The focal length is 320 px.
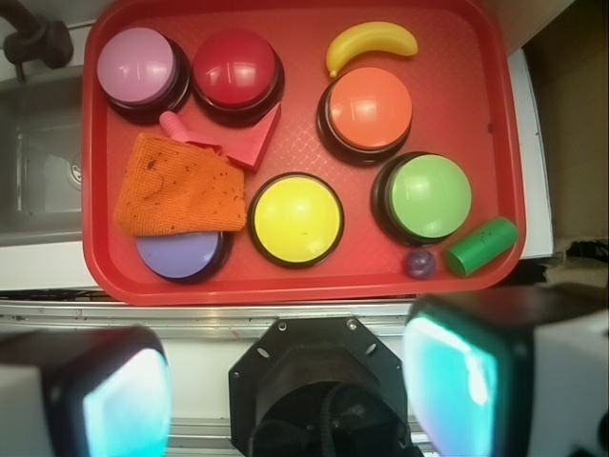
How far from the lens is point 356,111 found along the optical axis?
27.5 cm

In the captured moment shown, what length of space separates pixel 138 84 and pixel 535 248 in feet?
1.387

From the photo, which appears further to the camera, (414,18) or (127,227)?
(414,18)

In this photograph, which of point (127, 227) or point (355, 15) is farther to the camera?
point (355, 15)

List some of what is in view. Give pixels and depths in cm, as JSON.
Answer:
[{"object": "crumpled orange knitted cloth", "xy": [182, 186], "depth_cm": 24.9}, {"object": "dark red dome button", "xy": [236, 69], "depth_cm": 28.0}, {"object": "small purple ball", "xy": [419, 263], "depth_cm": 28.8}, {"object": "green plastic cylinder", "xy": [482, 246], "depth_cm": 28.1}, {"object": "red wedge-shaped block", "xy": [255, 143], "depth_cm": 28.7}, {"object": "pink plastic bolt", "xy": [178, 127], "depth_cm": 29.7}]

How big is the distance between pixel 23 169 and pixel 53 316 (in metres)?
0.159

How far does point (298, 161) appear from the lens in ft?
1.001

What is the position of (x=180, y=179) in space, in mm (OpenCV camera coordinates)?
(-86, -42, 246)

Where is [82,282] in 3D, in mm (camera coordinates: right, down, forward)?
(-208, 49, 305)

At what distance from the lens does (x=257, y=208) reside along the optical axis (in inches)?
11.01

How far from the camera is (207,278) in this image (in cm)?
30.2

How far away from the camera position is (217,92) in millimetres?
285

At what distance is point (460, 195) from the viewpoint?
0.274m

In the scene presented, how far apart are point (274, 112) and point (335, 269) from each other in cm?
15.8

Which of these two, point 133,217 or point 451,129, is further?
point 451,129

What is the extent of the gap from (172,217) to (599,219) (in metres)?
0.381

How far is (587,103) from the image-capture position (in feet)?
0.861

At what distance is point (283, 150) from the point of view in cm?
30.5
